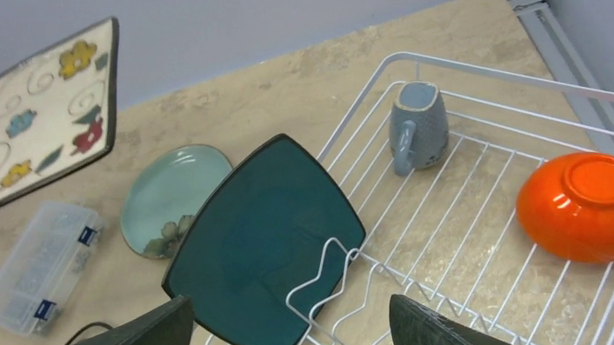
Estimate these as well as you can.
If you stood in front of the camera looking at it, would the orange bowl at (587, 195) be on your right?
no

Turned upside down, would this picture show the grey-blue mug on the gripper's right?
no

If you push the grey-blue mug toward the centre of the photo, on which side of it are you, left or right?
right

